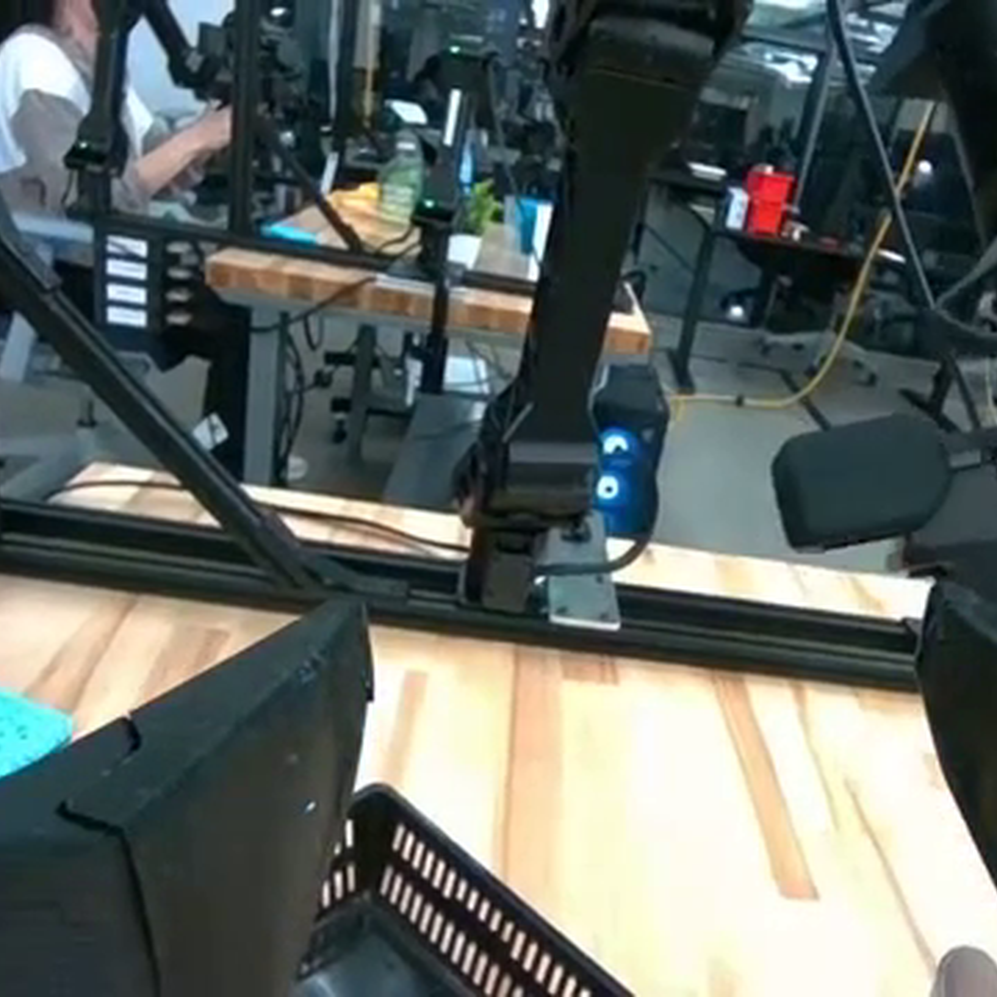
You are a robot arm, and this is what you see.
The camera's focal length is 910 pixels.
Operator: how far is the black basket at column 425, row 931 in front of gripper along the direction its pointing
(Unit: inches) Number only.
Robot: 8.1
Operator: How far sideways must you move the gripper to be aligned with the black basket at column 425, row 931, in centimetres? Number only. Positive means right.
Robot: -7.7
